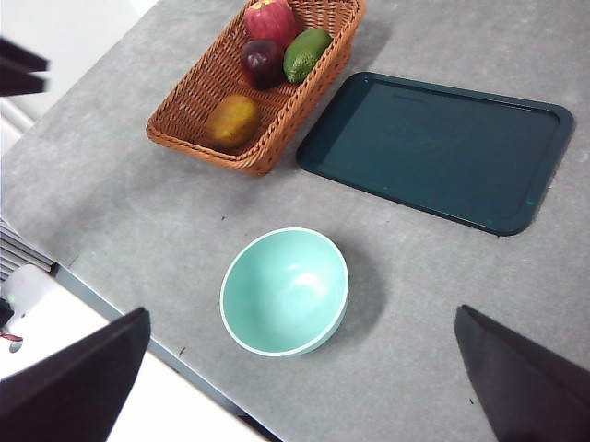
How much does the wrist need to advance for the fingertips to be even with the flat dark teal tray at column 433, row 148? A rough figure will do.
Approximately 35 centimeters.
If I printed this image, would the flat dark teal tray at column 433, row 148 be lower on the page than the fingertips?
No.
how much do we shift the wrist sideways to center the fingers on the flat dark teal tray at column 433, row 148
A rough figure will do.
Estimate: 14 centimeters to the right.
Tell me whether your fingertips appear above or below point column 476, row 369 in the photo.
The fingertips appear above point column 476, row 369 in the photo.
